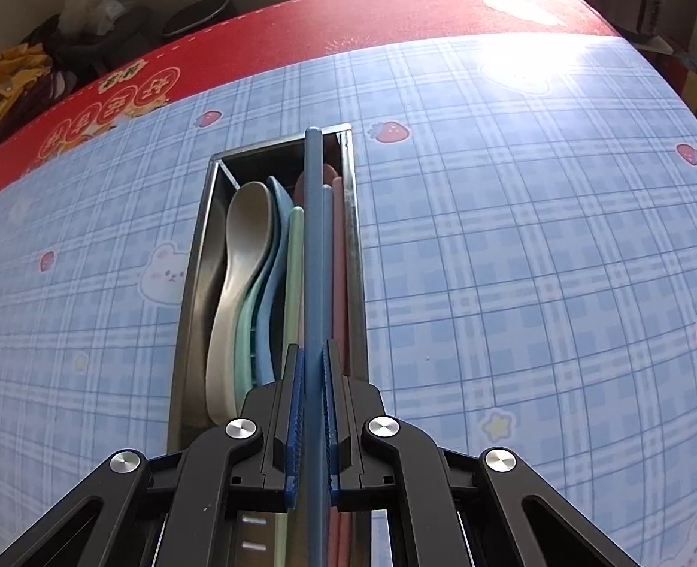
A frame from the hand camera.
pixel x=251, y=15 camera distance = 41.5 cm.
pixel x=10, y=192 camera distance = 38.3 cm.
pixel x=76, y=15 depth from viewpoint = 64.3 cm.
